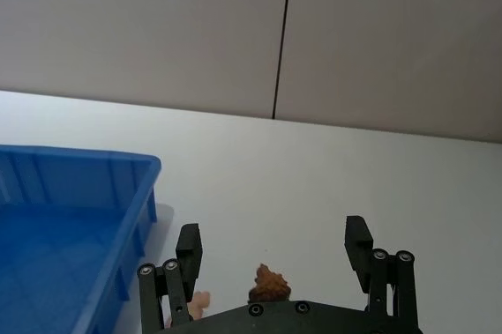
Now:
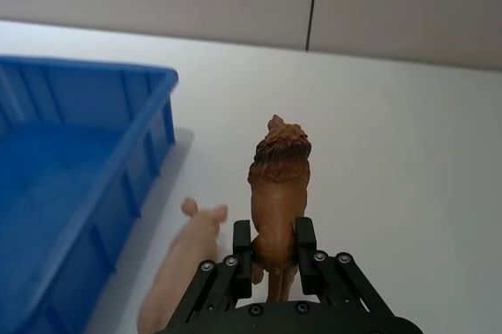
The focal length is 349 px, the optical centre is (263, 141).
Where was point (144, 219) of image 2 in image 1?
[131, 301]
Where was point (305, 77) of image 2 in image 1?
[272, 147]
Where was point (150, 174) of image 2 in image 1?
[135, 255]
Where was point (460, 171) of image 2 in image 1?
[407, 236]
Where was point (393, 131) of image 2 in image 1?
[350, 200]
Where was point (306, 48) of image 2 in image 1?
[273, 117]
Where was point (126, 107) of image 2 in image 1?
[111, 188]
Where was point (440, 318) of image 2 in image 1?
out of view
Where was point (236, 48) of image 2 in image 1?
[208, 117]
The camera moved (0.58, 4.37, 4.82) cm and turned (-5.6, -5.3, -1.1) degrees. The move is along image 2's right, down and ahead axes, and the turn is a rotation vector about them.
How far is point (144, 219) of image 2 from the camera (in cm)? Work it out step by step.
Same point in image 1: (131, 301)
Lens distortion: small
With the camera's turn undone = (131, 301) rotated by (5.6, 5.3, 1.1) degrees = (168, 255)
Disparity in y = 255 - 219 = 36 px
Pixels from centre = 255 - 141 = 114 px
Depth = (focal length * move down - pixels from centre * move ahead) / disparity = (349 * 4.37 - 114 * 4.82) / 36 = (1525.13 - 549.48) / 36 = 975.65 / 36 = 27.1 cm
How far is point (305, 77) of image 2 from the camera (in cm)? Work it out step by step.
Same point in image 1: (272, 147)
Lens distortion: small
With the camera's turn undone = (272, 147) rotated by (5.6, 5.3, 1.1) degrees = (305, 113)
Disparity in y = 113 - 77 = 36 px
Pixels from centre = 113 - 141 = -28 px
Depth = (focal length * move down - pixels from centre * move ahead) / disparity = (349 * 4.37 - (-28) * 4.82) / 36 = (1525.13 - (-134.96)) / 36 = 1660.09 / 36 = 46.1 cm
